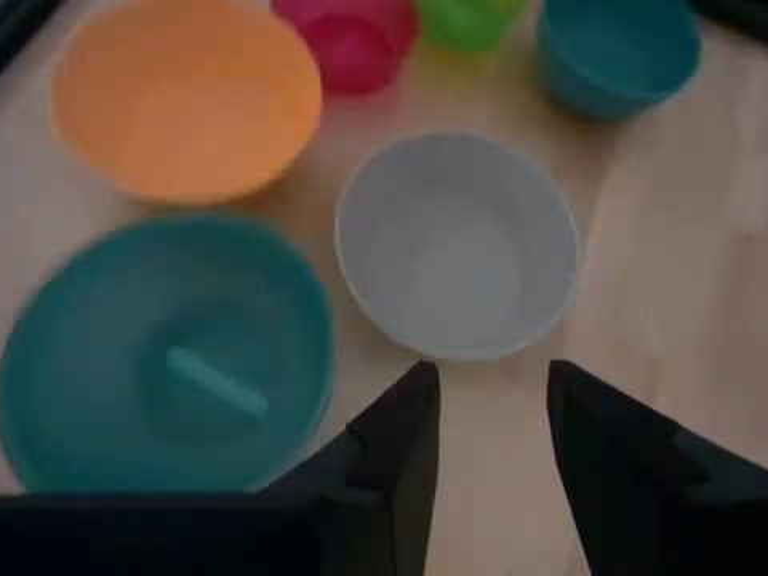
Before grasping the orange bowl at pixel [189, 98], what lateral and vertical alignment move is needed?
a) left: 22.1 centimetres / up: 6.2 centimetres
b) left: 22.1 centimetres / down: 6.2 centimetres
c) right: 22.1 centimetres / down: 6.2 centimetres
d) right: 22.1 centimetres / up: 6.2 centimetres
a)

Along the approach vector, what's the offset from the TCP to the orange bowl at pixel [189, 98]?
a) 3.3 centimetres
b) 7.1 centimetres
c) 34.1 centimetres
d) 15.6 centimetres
c)

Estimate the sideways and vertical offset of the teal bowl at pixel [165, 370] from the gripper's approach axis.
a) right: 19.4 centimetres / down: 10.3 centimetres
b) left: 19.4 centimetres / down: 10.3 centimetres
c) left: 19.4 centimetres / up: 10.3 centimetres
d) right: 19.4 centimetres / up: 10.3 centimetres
b)

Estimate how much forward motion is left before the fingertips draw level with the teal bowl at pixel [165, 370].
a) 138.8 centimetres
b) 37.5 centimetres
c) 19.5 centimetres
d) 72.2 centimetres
c)

